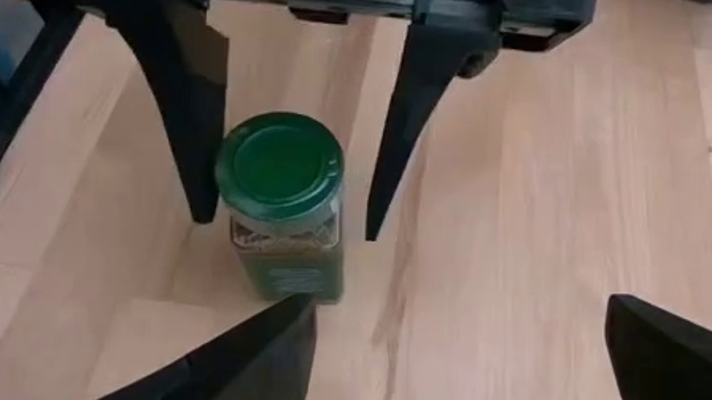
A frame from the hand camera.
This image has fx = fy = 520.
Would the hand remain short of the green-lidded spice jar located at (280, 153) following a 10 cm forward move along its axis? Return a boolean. false
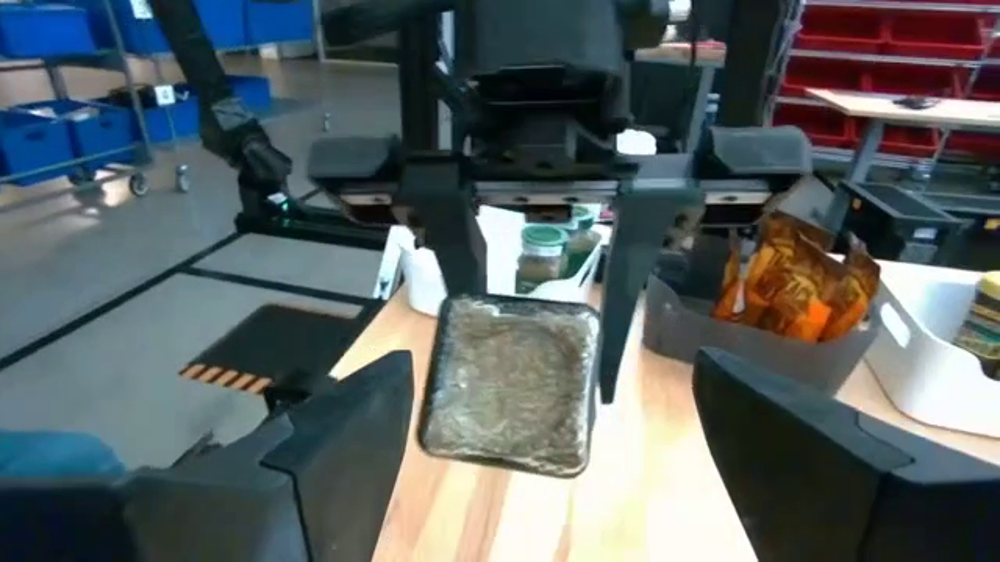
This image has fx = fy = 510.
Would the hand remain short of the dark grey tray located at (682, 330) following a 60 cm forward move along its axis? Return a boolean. false
